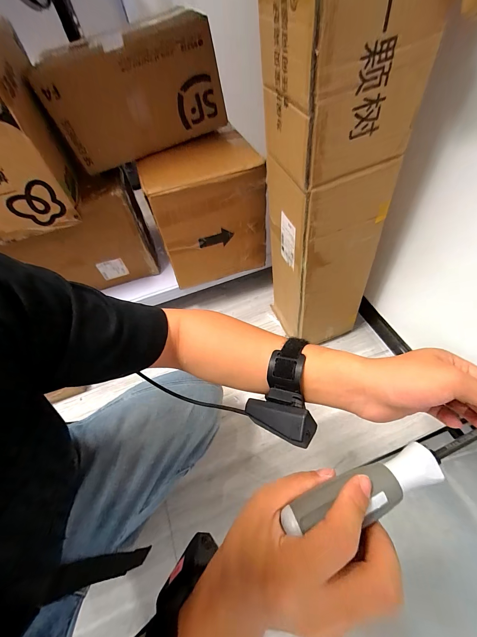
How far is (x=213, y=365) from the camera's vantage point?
0.302 metres

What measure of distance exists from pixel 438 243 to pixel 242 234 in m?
0.500

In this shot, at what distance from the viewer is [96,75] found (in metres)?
0.634

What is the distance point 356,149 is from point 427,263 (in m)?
0.416

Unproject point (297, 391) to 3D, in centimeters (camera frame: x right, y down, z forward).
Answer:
(5.9, 7.2, 27.2)

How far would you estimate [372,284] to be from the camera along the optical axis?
2.808ft

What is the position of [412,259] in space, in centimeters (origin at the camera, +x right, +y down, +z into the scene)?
(47.0, -15.9, 73.4)

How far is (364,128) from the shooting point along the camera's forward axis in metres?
0.426

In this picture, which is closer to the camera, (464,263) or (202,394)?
(202,394)

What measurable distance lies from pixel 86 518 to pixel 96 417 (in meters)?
0.165

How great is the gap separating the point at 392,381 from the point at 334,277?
1.557 ft

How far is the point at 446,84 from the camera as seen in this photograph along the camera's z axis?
44.2 cm

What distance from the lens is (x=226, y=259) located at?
0.844 m

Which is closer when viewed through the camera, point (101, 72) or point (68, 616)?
point (68, 616)

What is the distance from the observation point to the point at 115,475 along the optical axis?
0.418 metres

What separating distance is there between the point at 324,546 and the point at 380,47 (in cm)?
52.6

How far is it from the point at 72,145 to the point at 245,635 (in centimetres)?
87.7

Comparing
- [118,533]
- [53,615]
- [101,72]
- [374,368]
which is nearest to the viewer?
[374,368]

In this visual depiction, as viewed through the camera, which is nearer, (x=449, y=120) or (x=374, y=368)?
(x=374, y=368)

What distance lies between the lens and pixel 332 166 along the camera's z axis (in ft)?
1.483

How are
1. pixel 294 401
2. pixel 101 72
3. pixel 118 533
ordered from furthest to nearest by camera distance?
pixel 101 72, pixel 118 533, pixel 294 401

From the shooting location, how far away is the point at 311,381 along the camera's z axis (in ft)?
0.858

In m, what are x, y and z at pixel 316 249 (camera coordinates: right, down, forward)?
(0.164, -0.146, 0.574)
